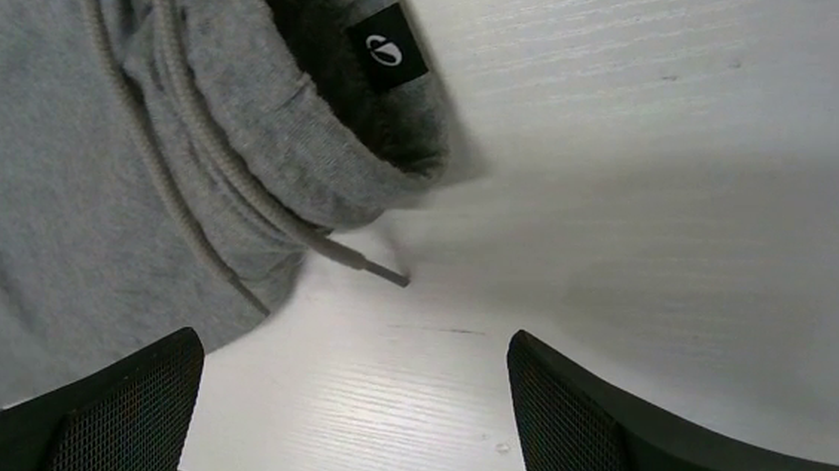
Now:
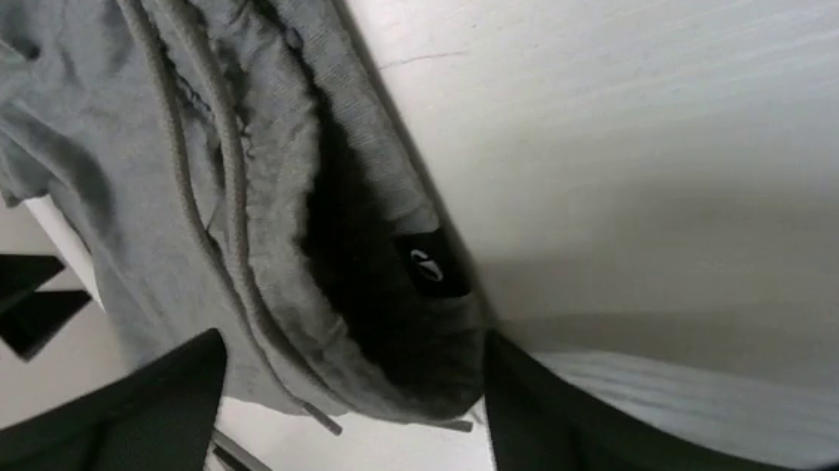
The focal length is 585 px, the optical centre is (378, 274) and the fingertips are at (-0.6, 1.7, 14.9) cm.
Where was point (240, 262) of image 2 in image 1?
[176, 65]
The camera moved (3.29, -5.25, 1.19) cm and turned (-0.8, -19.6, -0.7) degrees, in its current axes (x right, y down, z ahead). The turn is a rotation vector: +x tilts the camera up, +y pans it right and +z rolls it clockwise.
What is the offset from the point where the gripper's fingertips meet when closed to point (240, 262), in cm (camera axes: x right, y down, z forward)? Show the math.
Match in image 1: (176, 65)
Lens distortion: small
Corrected for the turn = (176, 65) rotated by (0.8, 19.6, 0.7) degrees = (386, 66)
Parallax in y = 66 - 262 = -196 px
Pixels from centre = 66 - 274 = -208 px
Depth = (focal length * move down - pixels from centre * move ahead) / parallax = (585 * (-5.25) - (-208) * 1.19) / (-196) = (-3071.25 - (-247.52)) / (-196) = -2823.73 / (-196) = 14.4 cm
Right of the camera = (x - centre x) * depth / focal length = (240 - 378) * 14.4 / 585 = -3.4 cm
Down from the camera = (y - centre y) * depth / focal length = (262 - 274) * 14.4 / 585 = -0.3 cm
Offset = (right, down, depth) - fingertips = (-3.4, -0.3, 14.4) - (-0.6, 1.7, 14.9) = (-2.8, -2.0, -0.5) cm
If I closed now, would that point be between the fingertips? maybe
